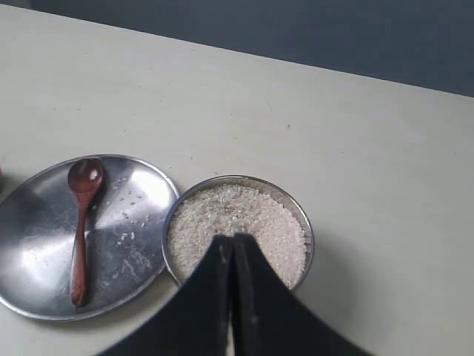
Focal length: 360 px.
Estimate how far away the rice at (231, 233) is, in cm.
33.9
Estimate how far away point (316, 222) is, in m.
0.425
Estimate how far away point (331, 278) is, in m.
0.378
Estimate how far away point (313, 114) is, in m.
0.564
